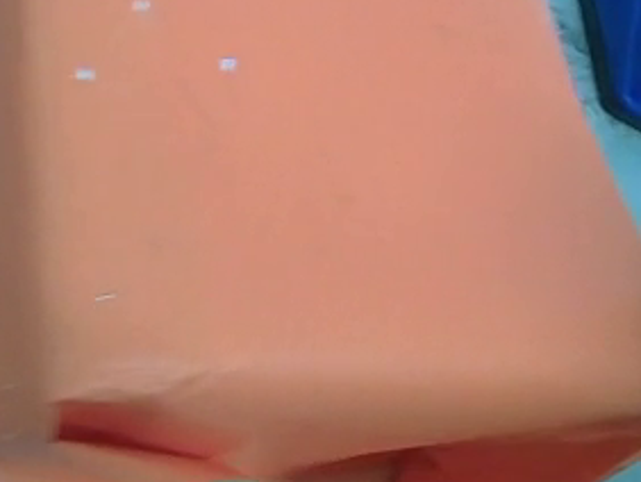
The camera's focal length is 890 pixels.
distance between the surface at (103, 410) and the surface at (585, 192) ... 0.13 m
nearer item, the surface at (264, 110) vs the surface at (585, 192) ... the surface at (264, 110)
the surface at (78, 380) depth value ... 0.12 m
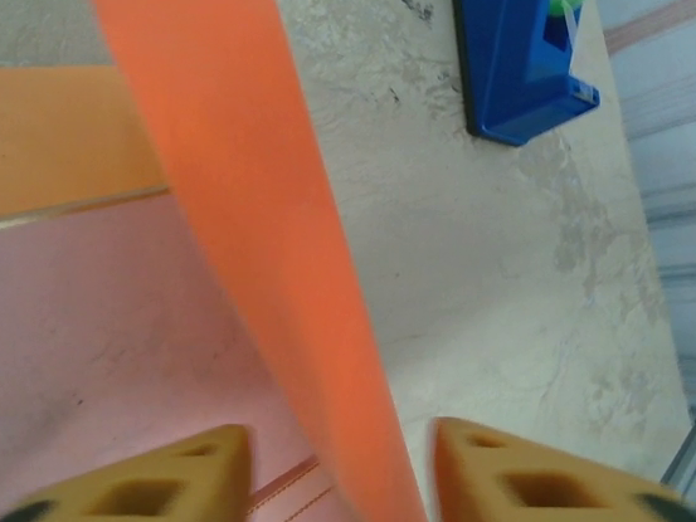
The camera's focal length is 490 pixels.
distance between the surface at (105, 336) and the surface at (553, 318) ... 0.34 m
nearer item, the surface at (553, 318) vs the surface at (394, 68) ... the surface at (394, 68)
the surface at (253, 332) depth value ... 0.13 m
